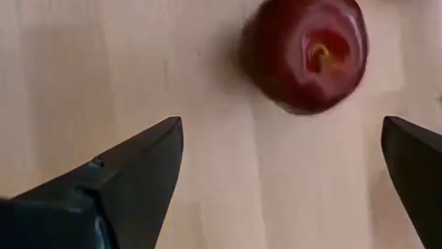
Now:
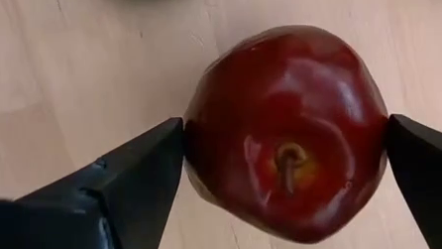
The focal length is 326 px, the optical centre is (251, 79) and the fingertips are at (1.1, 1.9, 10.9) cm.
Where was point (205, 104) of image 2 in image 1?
[262, 21]
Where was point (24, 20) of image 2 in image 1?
out of view
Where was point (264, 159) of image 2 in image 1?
[308, 49]
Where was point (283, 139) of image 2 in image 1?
[316, 41]
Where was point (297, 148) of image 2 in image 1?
[324, 48]
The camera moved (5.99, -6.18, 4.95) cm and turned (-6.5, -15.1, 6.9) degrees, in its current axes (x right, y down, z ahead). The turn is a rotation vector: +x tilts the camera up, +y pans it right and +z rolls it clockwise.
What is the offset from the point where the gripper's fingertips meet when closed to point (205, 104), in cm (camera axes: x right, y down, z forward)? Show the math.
Match in image 1: (262, 21)
Lens distortion: small
Without the rotation = (262, 21) rotated by (6.5, 15.1, -6.9) degrees = (342, -28)
Shift in x = 342 - 205 = 137 px
Pixels from centre = 342 - 251 = 91 px
Depth = (focal length * move right - pixels from centre * move ahead) / shift = (326 * 5.99 - 91 * 4.95) / 137 = (1952.74 - 450.45) / 137 = 1502.29 / 137 = 11.0 cm
Right of the camera = (x - centre x) * depth / focal length = (205 - 251) * 11.0 / 326 = -1.6 cm
Down from the camera = (y - centre y) * depth / focal length = (104 - 79) * 11.0 / 326 = 0.8 cm
From the fingertips = (right, down, depth) - fingertips = (-1.6, 0.8, 11.0) - (1.1, 1.9, 10.9) = (-2.7, -1.1, 0.1) cm
Between the fingers? maybe
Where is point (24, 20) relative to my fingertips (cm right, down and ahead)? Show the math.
Match in image 1: out of view, so can't triangulate
Depth: about 15.9 cm
Right of the camera = (x - centre x) * depth / focal length = (24 - 251) * 15.9 / 326 = -11.1 cm
Down from the camera = (y - centre y) * depth / focal length = (20 - 79) * 15.9 / 326 = -2.9 cm
From the fingertips = (right, down, depth) - fingertips = (-11.1, -2.9, 15.9) - (1.1, 1.9, 10.9) = (-12.2, -4.8, 5.0) cm
Between the fingers? no
